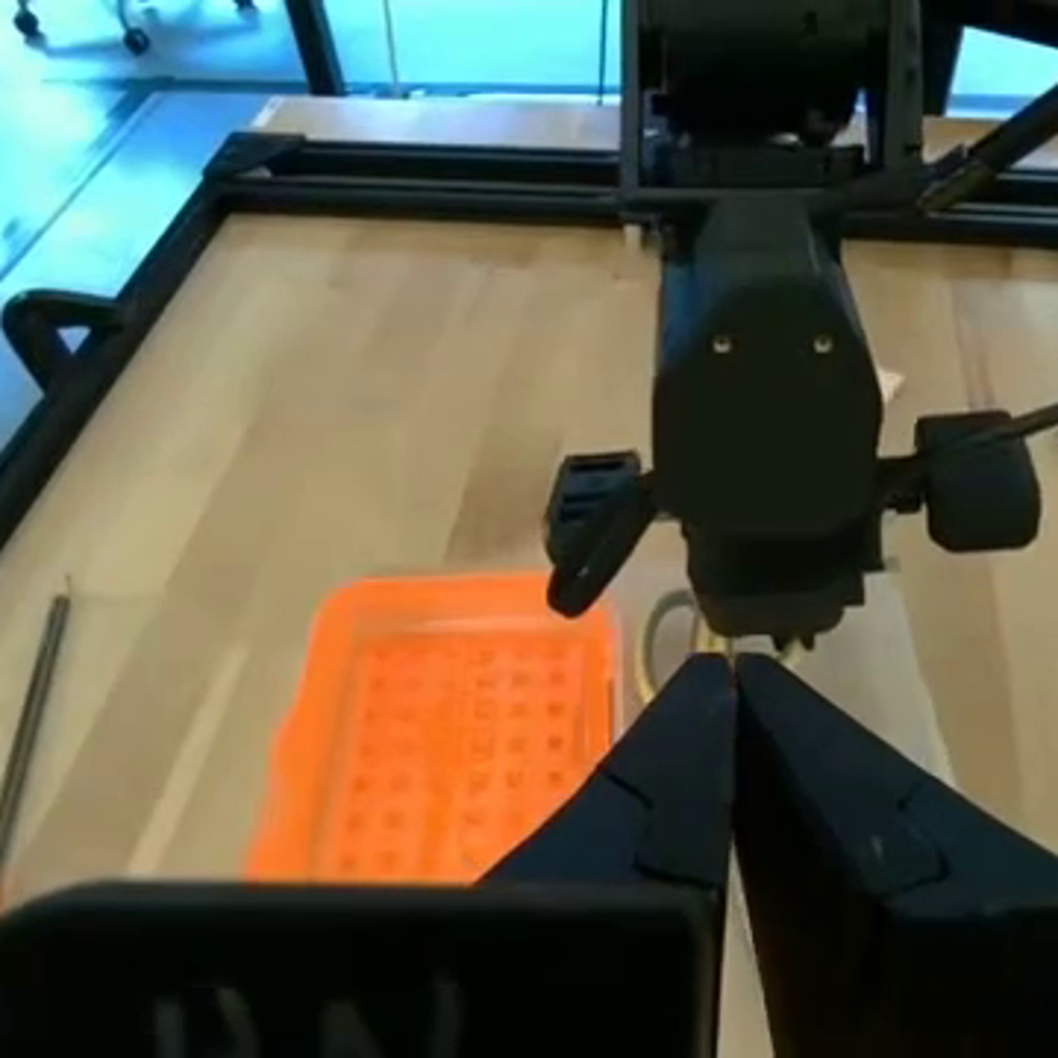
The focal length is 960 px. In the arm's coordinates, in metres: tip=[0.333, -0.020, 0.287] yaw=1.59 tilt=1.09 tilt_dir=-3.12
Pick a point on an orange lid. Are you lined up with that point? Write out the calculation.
Orange lid: at (442, 721)
Spot straight below the gripper: below the image
Error right in the image ~ -0.102 m
Error up in the image ~ 0.165 m
Image right, in the arm's axes = (cos(yaw), sin(yaw)) = (cos(1.59), sin(1.59)) = (-0.019, 1.000)
Image up, in the arm's axes = (-sin(yaw), cos(yaw)) = (-1.000, -0.019)
Move = error right * image right + error up * image up = -0.102 * (-0.019, 1.000) + 0.165 * (-1.000, -0.019) = (-0.163, -0.105) m
Target = tip + move = (0.333, -0.020) + (-0.163, -0.105) = (0.170, -0.125) m
Distance to move = sqrt((-0.163)**2 + (-0.105)**2) = 0.194 m
Lined up (within 0.02 m)? 0.194 >= 0.02, so no
